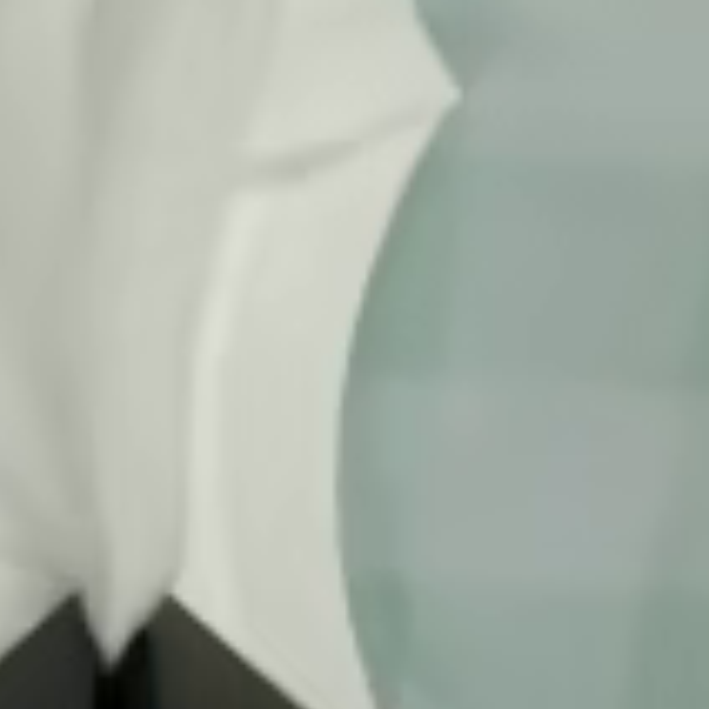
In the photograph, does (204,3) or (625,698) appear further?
(625,698)

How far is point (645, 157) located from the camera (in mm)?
246

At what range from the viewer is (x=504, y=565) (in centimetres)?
27.1

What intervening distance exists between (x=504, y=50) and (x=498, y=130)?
12 mm

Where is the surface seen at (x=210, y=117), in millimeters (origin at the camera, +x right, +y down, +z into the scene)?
(-21, -35, 227)

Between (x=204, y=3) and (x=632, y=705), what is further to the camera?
(x=632, y=705)

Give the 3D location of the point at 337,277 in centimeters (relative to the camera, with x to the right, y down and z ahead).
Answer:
(-0.3, -1.2, 24.4)

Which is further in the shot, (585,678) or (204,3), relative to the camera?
(585,678)

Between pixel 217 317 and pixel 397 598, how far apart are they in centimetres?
6.6

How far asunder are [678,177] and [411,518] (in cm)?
7.0

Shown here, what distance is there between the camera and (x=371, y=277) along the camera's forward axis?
0.250 m

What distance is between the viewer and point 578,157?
0.805 feet

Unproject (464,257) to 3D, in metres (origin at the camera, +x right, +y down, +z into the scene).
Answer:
(0.017, -0.015, 0.249)

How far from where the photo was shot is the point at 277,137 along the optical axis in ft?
0.759

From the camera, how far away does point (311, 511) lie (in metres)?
0.256

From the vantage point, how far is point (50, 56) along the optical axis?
22.6 centimetres

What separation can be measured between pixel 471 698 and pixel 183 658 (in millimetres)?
122

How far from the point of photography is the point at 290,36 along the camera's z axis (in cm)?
22.8

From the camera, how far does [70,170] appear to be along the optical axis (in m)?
0.230
